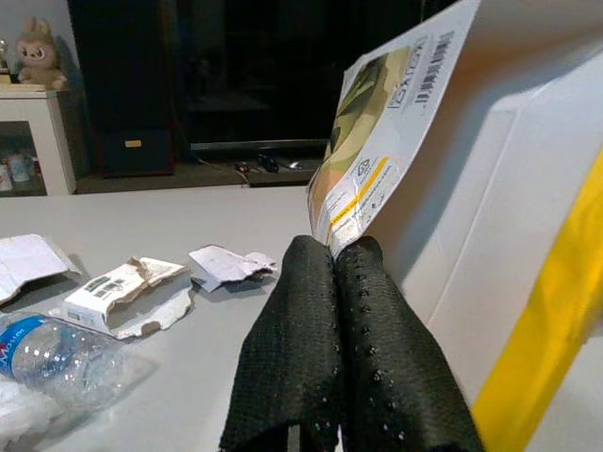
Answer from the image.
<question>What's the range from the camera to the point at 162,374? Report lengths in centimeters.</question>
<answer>Maybe 31.0 centimeters.</answer>
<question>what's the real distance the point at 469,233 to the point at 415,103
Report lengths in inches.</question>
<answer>1.6 inches or so.</answer>
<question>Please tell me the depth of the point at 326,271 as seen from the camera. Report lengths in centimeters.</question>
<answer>It's 8.0 centimeters away.</answer>
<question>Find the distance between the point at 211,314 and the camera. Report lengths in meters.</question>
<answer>Approximately 0.388 meters.</answer>
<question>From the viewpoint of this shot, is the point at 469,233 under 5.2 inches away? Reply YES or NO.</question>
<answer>YES</answer>
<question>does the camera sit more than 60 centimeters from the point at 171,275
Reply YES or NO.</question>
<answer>NO</answer>
